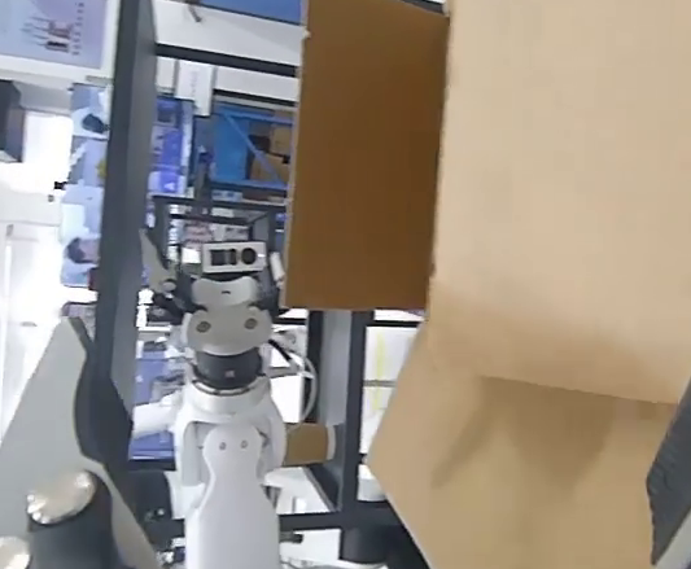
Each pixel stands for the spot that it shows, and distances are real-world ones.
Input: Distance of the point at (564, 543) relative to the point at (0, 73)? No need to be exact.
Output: I get 365 cm.
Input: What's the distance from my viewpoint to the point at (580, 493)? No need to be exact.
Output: That's 24 cm.
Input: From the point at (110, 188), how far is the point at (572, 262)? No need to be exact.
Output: Roughly 76 cm.
